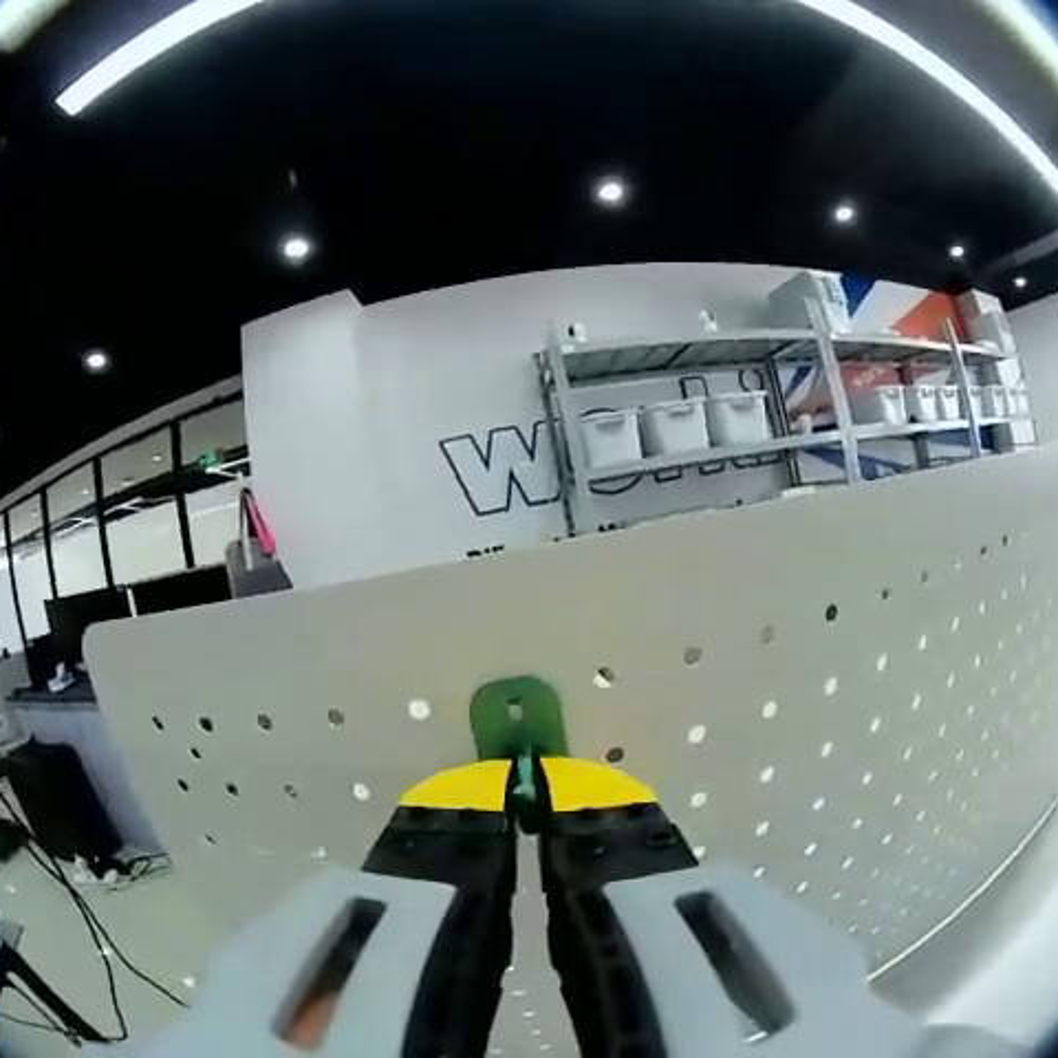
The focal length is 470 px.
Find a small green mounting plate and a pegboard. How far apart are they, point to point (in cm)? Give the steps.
Small green mounting plate: pixel (516, 715), depth ≈ 12.0 cm
Pegboard: pixel (845, 677), depth ≈ 12.4 cm
Difference across the image ≈ 11.1 cm
Depth difference = 12.4 − 12.0 = 0.4 cm
Total distance = √(difference across the image² + depth difference²) = √(11.1² + 0.4²) = 11.1 cm
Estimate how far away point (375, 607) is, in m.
0.119
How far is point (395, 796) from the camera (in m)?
0.123
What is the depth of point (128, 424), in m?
2.871
